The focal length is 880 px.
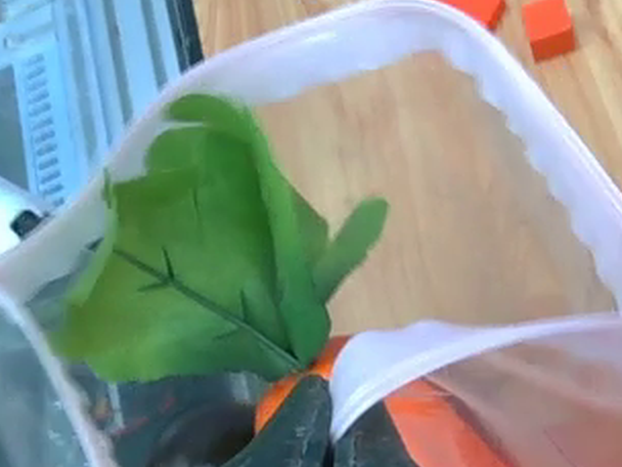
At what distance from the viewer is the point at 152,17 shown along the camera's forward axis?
25.49 inches

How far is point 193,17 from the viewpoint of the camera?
0.646 metres

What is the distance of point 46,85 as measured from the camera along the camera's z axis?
2.181ft

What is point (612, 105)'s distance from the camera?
1.622 feet

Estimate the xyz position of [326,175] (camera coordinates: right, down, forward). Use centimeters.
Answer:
(1.1, -3.5, 54.9)

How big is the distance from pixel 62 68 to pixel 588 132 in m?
0.383

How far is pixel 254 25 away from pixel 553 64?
20.7 cm

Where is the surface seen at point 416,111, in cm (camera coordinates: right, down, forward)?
(6.5, -7.4, 54.0)

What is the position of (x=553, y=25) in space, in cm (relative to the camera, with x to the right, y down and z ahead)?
(13.9, -11.8, 49.9)

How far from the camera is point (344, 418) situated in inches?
4.76

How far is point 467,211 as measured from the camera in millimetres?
505

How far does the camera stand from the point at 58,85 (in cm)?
66.0

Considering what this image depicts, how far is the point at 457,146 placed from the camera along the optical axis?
1.711 ft

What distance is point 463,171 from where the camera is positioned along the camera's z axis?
0.515 metres
